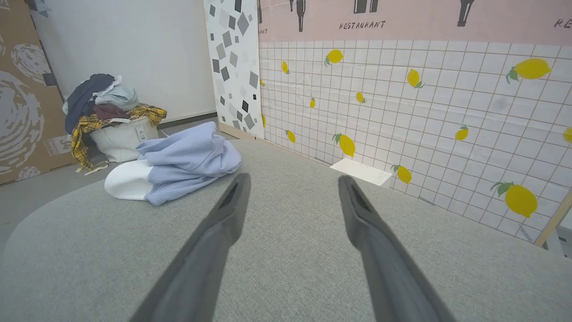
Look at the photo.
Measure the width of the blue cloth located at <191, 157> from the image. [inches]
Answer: 3.9
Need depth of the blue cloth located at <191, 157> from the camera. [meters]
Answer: 0.352
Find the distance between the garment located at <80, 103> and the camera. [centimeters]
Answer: 108.9
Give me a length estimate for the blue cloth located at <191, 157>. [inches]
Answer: 5.7
